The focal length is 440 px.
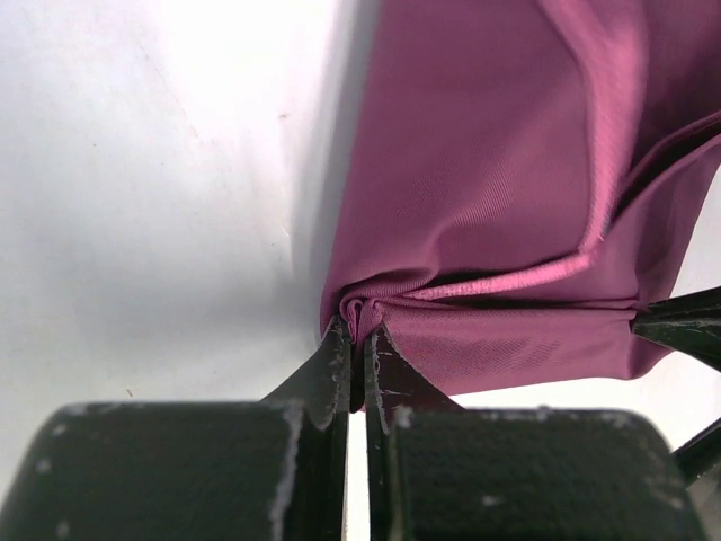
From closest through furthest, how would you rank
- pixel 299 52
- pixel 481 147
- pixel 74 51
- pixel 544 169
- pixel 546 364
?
1. pixel 74 51
2. pixel 299 52
3. pixel 481 147
4. pixel 544 169
5. pixel 546 364

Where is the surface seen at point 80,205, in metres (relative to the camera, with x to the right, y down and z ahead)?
(-0.074, -0.018, 0.113)

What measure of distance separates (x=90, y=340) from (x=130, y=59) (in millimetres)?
76

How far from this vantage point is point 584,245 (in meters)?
0.213

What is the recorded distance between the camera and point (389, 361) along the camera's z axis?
0.334ft

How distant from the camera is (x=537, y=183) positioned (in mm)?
191

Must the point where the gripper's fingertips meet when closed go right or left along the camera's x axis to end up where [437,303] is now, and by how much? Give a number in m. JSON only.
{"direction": "right", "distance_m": 0.031}

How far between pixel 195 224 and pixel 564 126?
0.161 meters

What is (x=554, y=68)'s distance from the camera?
0.595ft

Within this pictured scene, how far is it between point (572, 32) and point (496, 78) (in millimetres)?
44

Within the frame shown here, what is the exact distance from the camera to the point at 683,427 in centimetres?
32.9

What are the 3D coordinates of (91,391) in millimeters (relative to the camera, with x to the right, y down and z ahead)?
(-77, 33, 124)

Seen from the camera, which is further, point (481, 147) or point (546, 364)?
point (546, 364)

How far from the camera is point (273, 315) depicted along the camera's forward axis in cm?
14.7

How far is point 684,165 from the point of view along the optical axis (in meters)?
0.235

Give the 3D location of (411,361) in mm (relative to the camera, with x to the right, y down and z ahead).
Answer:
(19, 35, 175)

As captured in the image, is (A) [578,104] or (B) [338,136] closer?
(B) [338,136]

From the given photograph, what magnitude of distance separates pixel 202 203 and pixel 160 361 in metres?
0.049

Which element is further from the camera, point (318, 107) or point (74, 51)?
point (318, 107)

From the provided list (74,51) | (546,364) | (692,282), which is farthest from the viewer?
(692,282)

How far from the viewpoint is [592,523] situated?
29 millimetres

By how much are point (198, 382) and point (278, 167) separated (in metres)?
0.072

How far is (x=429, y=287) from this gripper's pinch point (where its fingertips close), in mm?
36

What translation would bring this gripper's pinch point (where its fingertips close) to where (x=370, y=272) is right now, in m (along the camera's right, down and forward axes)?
(0.004, -0.018, 0.001)

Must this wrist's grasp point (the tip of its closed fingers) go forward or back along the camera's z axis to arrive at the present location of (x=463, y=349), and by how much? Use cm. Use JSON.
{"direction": "forward", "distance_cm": 3.6}

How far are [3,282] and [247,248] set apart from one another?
62mm

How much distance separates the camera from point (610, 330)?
0.235 meters
